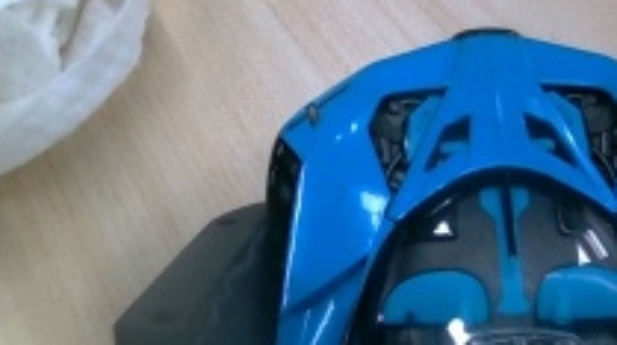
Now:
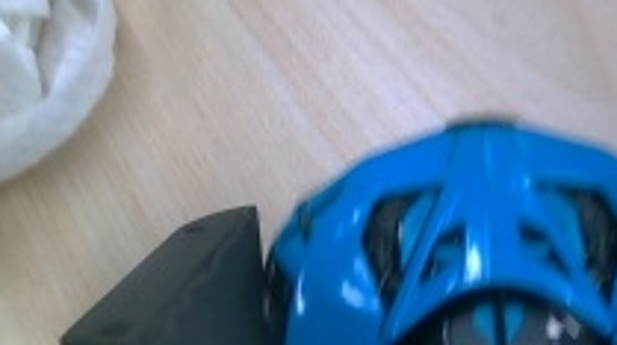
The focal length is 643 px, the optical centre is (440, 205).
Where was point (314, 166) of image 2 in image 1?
hidden
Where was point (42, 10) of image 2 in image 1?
out of view
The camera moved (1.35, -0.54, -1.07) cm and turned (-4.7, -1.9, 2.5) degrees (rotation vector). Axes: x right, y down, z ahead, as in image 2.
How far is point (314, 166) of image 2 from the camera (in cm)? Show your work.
In image 1: hidden, so can't triangulate
Depth by eye ≈ 12.4 cm
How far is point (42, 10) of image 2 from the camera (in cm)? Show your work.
In image 1: out of view, so can't triangulate
Depth by eye ≈ 13.0 cm
